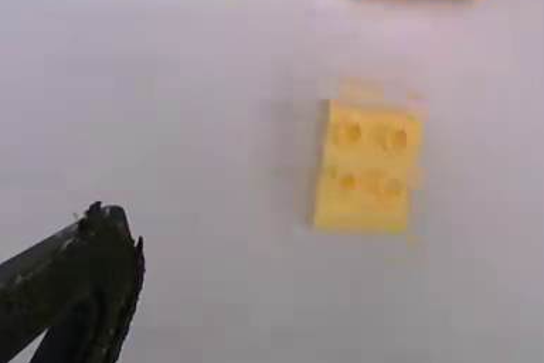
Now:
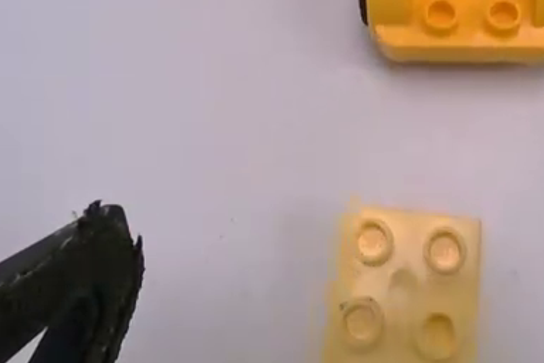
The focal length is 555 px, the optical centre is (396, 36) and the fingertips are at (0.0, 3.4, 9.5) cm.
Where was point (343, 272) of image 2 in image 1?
[332, 154]
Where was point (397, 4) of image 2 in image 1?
out of view
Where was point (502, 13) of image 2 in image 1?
out of view
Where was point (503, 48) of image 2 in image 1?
out of view
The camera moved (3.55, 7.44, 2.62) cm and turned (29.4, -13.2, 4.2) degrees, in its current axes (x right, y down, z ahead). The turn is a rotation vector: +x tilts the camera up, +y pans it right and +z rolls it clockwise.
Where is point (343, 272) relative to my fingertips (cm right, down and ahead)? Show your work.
Match in image 1: (332, 154)
Lens distortion: small
Corrected for the turn = (332, 154) rotated by (-29.4, 13.2, -4.2) degrees = (488, 528)
Shift in y = 528 − 272 = 256 px
Pixels from centre = 528 − 36 = 492 px
Depth = (focal length × move down − pixels from centre × move ahead) ÷ shift = (555 × 7.44 − 492 × 2.62) ÷ 256 = (4129.2 − 1289.04) ÷ 256 = 2840.16 ÷ 256 = 11.1 cm
Right of the camera = (x − centre x) × depth ÷ focal length = (343 − 396) × 11.1 ÷ 555 = -1.1 cm
Down from the camera = (y − centre y) × depth ÷ focal length = (272 − 36) × 11.1 ÷ 555 = 4.7 cm
Offset = (right, down, depth) − fingertips = (-1.1, 4.7, 11.1) − (0.0, 3.4, 9.5) = (-1.1, 1.3, 1.6) cm
Would the fingertips close on that exact spot? no
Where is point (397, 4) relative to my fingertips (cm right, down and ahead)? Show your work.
Match in image 1: out of view, so can't triangulate
Depth ≈ 14.3 cm
Right of the camera = (x − centre x) × depth ÷ focal length = (397 − 396) × 14.3 ÷ 555 = 0.0 cm
Down from the camera = (y − centre y) × depth ÷ focal length = (4 − 36) × 14.3 ÷ 555 = -0.8 cm
Offset = (right, down, depth) − fingertips = (0.0, -0.8, 14.3) − (0.0, 3.4, 9.5) = (0.0, -4.2, 4.8) cm
Would the fingertips close on that exact spot? no
